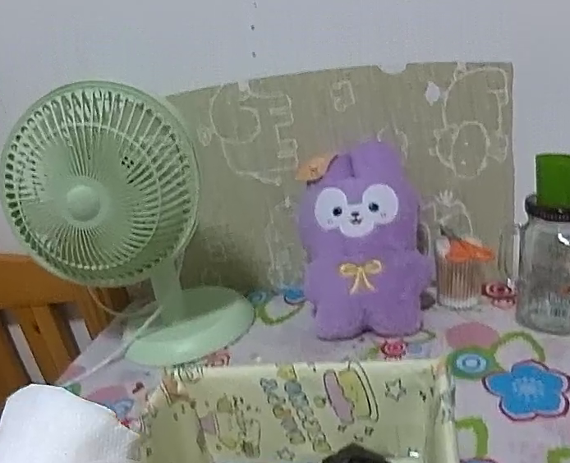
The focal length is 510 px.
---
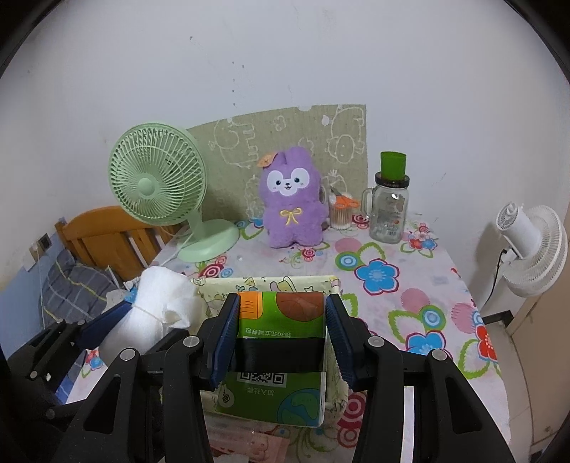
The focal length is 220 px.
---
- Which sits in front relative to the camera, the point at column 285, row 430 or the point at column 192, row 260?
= point at column 285, row 430
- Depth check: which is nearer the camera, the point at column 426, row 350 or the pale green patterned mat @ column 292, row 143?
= point at column 426, row 350
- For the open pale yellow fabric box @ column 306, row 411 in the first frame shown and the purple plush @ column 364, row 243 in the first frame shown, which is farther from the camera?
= purple plush
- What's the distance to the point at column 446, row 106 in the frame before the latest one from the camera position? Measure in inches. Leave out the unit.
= 22.4
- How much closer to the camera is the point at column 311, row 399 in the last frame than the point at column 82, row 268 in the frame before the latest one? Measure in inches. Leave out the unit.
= 15.9
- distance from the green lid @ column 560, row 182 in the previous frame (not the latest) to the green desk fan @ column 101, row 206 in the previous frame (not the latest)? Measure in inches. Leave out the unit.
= 17.0
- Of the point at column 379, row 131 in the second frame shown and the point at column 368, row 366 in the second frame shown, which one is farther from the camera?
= point at column 379, row 131 in the second frame shown
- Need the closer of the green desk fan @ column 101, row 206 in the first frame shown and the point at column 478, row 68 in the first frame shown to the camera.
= green desk fan @ column 101, row 206 in the first frame shown
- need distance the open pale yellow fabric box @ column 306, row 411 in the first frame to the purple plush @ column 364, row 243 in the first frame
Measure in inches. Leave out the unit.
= 9.2
